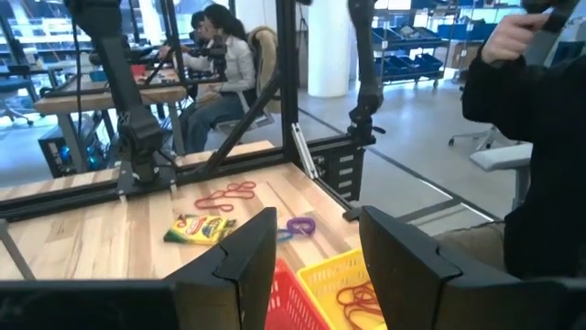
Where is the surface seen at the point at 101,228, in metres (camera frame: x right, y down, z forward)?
(-0.372, 0.117, 0.565)

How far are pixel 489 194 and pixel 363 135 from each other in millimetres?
1800

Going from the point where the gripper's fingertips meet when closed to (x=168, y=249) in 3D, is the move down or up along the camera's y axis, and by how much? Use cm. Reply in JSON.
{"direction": "down", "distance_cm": 12.1}

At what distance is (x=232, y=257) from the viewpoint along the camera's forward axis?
6.7 cm

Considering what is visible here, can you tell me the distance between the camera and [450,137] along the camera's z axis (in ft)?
10.442

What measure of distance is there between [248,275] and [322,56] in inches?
165.47

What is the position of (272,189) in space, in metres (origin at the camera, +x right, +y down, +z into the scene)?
(-0.052, 0.049, 0.682)

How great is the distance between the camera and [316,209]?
603 millimetres

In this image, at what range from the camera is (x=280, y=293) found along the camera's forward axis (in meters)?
0.384

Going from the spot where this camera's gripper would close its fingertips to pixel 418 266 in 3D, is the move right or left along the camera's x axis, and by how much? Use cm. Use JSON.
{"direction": "right", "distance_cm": 1.8}

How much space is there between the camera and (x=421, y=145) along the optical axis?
120.52 inches

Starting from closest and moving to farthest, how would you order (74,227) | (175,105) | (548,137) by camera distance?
(548,137) < (74,227) < (175,105)

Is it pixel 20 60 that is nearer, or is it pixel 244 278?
pixel 244 278

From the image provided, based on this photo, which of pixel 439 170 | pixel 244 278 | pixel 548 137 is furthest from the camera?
pixel 439 170

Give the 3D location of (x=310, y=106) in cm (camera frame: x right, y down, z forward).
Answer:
(21.8, -83.1, 404.9)

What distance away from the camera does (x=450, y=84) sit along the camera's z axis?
555.3cm

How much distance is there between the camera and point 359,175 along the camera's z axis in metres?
0.921

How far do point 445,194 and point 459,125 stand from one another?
1789mm

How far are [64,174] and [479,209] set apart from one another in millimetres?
3008

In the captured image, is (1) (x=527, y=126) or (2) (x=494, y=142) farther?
(2) (x=494, y=142)

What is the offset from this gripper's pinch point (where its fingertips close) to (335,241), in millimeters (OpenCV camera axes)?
(60, 108, 404)

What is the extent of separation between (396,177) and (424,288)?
2.543 meters

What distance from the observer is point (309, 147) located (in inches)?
33.53

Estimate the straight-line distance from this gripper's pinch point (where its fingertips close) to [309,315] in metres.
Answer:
0.267

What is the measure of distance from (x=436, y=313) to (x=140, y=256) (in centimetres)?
53.2

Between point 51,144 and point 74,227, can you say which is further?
point 51,144

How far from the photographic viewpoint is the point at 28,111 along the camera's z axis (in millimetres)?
3687
